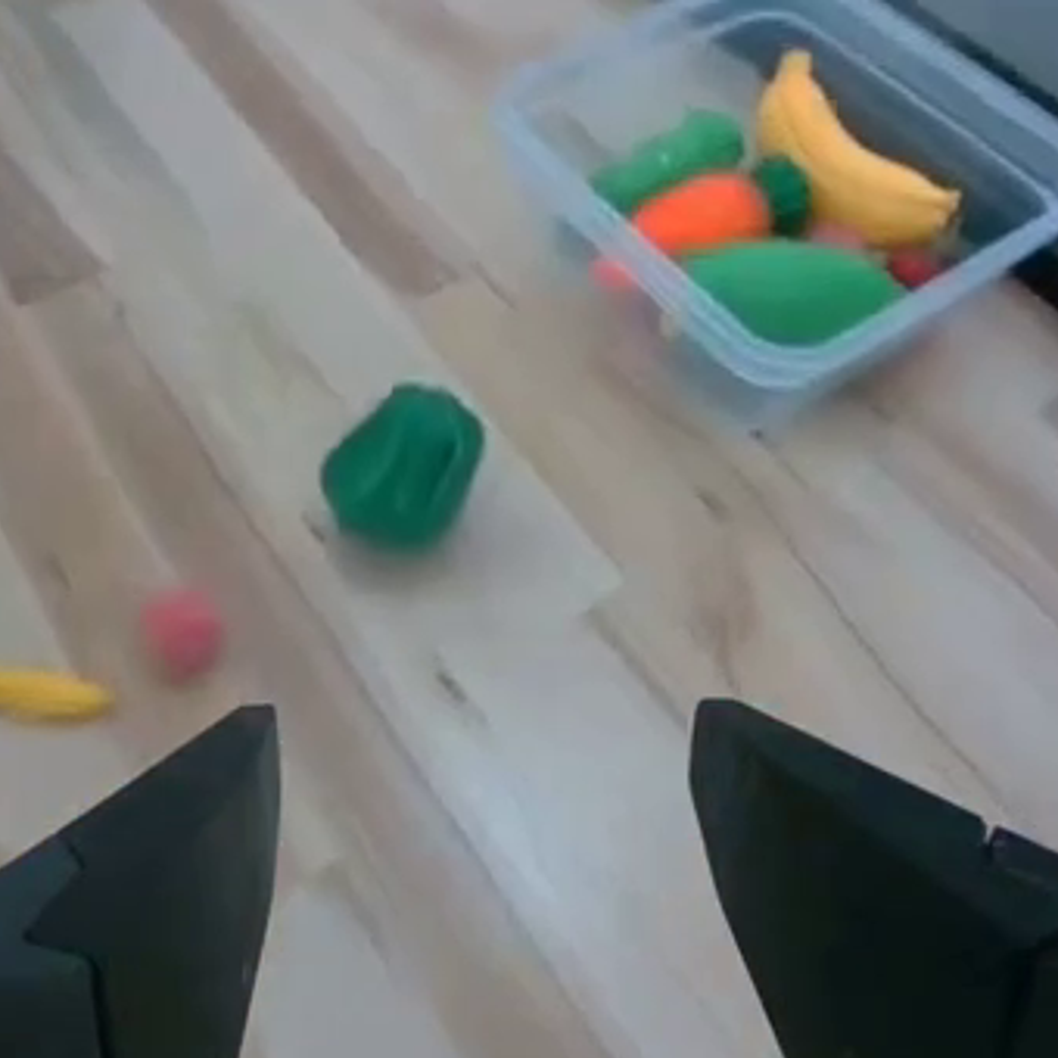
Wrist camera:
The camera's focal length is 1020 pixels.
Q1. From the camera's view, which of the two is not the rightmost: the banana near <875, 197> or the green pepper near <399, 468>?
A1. the green pepper

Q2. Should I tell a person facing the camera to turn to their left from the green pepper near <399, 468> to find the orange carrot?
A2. yes

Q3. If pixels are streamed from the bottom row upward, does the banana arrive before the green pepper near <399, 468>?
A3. no

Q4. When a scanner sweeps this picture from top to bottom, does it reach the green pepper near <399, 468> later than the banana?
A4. yes

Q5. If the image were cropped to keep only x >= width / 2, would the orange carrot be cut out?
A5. no

